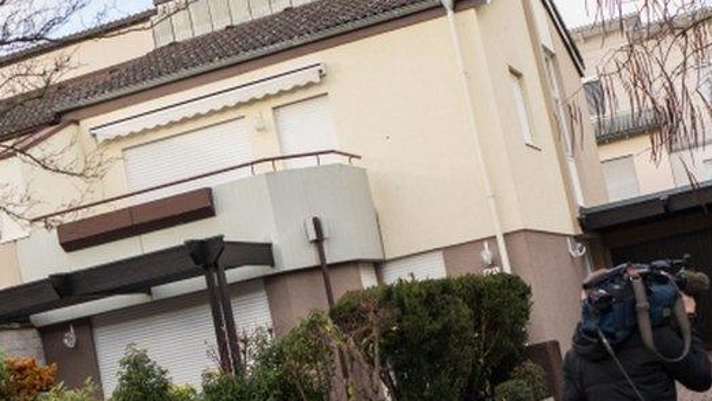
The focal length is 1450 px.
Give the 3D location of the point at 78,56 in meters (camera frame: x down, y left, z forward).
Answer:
(-3.01, 5.82, 30.30)

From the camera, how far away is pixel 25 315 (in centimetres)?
2317

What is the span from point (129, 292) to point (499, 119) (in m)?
6.39

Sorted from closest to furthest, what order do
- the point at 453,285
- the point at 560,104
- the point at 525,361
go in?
the point at 453,285 < the point at 525,361 < the point at 560,104

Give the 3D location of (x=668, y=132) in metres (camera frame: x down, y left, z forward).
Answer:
(-0.41, -1.87, 8.79)

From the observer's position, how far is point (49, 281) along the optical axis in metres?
21.5

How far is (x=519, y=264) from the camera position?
22.8 meters

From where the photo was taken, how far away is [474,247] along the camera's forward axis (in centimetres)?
2302

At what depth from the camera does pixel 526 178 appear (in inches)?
941

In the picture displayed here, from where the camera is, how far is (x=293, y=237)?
22.1 m

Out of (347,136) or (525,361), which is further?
(347,136)

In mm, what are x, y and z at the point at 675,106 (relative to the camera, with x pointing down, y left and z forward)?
(-558, -1892, 8726)

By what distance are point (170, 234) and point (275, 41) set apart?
3.93 metres

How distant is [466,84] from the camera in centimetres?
2287

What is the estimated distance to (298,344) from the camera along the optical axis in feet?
44.9

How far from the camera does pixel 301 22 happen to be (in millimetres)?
25224

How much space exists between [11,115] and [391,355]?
509cm

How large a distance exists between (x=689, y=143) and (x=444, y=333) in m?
7.16

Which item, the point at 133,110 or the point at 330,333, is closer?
the point at 330,333

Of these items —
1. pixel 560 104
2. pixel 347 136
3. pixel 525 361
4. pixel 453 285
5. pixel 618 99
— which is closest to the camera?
pixel 618 99

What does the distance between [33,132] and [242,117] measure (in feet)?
12.7

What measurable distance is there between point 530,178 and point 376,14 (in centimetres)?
375

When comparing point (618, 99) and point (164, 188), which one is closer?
point (618, 99)
